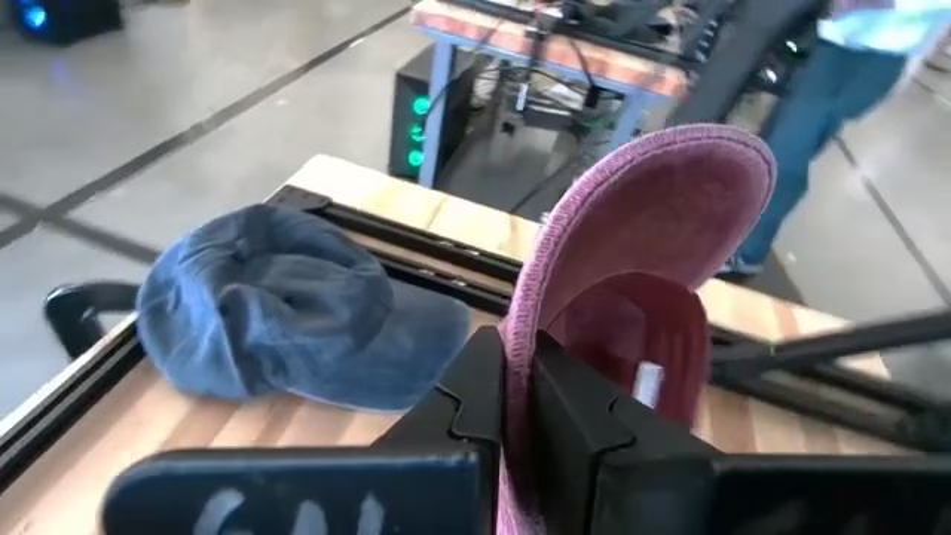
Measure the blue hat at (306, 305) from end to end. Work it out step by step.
Actual size ≈ 27.3 cm
Endpoints: (139, 291), (468, 319)
Size in pixels = √((468 - 139)² + (319 - 291)²) = 330 px
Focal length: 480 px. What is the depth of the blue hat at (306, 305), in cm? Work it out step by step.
Distance from the camera = focal length · actual size / size in pixels = 480 · 27.3 / 330 = 39.7 cm
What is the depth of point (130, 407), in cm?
37.3
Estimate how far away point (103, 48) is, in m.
2.762
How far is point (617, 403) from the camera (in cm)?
7.1
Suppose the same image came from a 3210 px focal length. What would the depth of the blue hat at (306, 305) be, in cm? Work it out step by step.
Distance from the camera = focal length · actual size / size in pixels = 3210 · 27.3 / 330 = 265.6 cm
